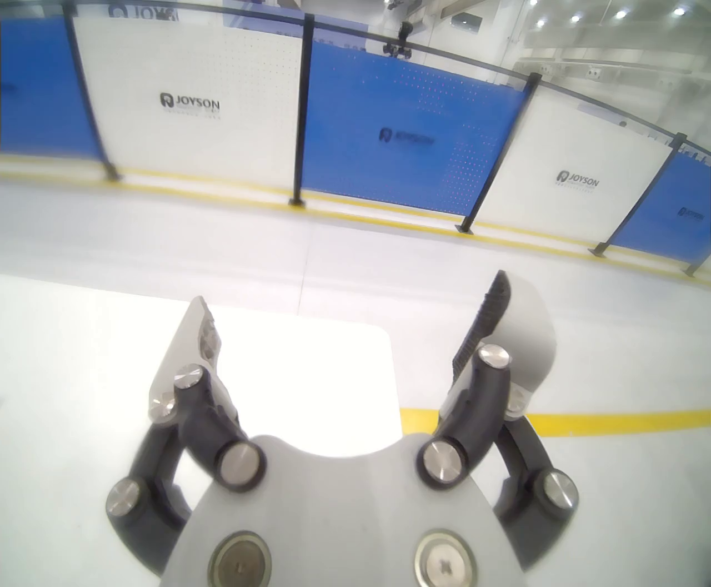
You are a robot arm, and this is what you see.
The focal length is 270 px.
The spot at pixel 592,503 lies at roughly 3.0 ft from the camera.
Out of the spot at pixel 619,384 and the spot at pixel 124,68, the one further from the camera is the spot at pixel 124,68.
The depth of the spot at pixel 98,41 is 4.8 ft.
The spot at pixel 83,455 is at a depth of 0.9 ft.
